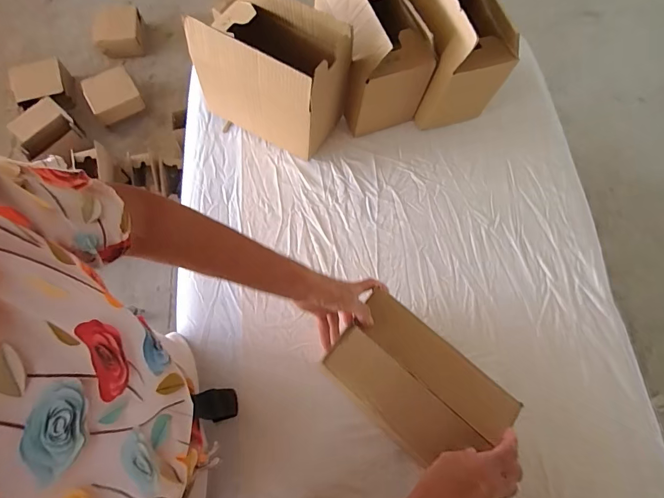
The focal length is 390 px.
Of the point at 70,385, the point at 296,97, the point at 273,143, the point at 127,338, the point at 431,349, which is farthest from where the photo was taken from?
the point at 273,143

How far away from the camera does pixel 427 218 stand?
742 mm

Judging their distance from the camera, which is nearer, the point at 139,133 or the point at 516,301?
the point at 516,301

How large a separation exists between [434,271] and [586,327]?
0.909 feet

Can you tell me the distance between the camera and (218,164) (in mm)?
738

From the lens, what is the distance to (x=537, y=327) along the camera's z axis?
2.259ft

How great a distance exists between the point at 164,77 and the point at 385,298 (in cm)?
151.8

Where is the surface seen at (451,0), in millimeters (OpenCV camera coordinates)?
(189, -393, 605)

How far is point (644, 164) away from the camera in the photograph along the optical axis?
64.28 inches

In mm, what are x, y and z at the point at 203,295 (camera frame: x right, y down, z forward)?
(-222, 80, 667)

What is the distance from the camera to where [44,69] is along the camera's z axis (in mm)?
1430

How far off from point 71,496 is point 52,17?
2209 millimetres

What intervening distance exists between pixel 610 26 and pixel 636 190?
3.027 ft

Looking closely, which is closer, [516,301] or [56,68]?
[516,301]

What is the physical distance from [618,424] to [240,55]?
0.833 metres

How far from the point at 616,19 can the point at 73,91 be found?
2.501 meters

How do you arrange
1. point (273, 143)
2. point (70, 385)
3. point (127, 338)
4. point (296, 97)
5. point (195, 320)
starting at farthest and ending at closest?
1. point (273, 143)
2. point (195, 320)
3. point (296, 97)
4. point (127, 338)
5. point (70, 385)

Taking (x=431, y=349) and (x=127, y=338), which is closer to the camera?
(x=127, y=338)

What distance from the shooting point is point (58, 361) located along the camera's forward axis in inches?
8.16

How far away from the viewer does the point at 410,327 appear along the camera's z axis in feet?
1.665

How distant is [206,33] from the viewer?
56.3 centimetres

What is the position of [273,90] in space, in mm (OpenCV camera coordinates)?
(-91, -246, 591)

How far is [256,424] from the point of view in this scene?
590 millimetres
